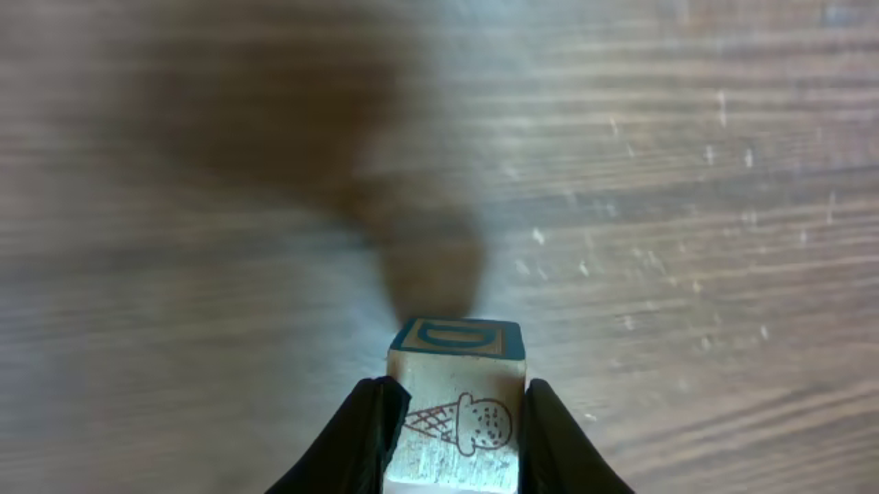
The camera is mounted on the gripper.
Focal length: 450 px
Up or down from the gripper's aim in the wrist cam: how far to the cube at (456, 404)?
up: 0.3 centimetres
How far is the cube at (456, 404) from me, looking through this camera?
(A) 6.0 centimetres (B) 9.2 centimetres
(B) 9.2 centimetres
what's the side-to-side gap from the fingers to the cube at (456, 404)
right: 0.4 centimetres
